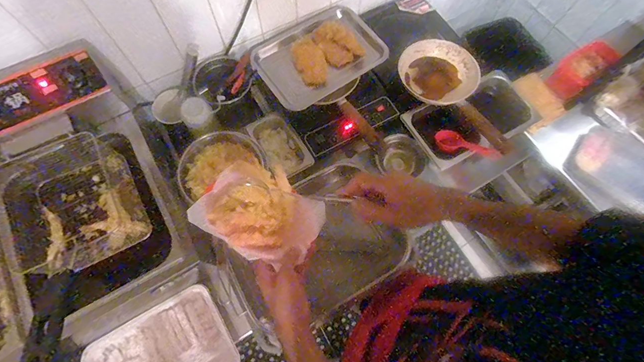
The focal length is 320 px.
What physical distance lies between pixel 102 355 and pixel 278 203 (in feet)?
1.54

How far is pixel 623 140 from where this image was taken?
84.3 centimetres

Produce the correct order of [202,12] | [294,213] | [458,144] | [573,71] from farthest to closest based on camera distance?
[573,71], [458,144], [202,12], [294,213]

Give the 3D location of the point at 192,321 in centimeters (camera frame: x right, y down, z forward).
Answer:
(-26.9, 29.3, 67.5)

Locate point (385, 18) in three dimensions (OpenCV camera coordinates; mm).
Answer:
(187, -477, 936)

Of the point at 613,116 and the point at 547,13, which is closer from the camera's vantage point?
the point at 613,116

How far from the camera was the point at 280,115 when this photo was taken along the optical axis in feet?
2.57

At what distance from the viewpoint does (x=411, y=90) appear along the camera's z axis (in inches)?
32.53

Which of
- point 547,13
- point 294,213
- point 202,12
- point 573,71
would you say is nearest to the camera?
point 294,213

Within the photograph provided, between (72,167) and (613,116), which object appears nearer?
(72,167)

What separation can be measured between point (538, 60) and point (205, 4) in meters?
1.42

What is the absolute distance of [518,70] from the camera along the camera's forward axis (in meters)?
1.46

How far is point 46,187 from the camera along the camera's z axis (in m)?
0.62

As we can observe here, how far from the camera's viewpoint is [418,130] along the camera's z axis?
2.678 ft

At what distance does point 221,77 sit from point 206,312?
522 millimetres

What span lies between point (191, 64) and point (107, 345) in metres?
0.61

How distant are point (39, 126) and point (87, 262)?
265 mm

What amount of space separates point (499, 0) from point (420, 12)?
26.09 inches

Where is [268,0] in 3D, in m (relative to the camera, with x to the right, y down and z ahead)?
(-0.123, -0.420, 0.743)

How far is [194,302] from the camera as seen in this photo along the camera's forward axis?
68.8 centimetres

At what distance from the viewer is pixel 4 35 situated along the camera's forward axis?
21.21 inches

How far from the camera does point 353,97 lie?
0.81 meters

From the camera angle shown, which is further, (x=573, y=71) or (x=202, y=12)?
(x=573, y=71)
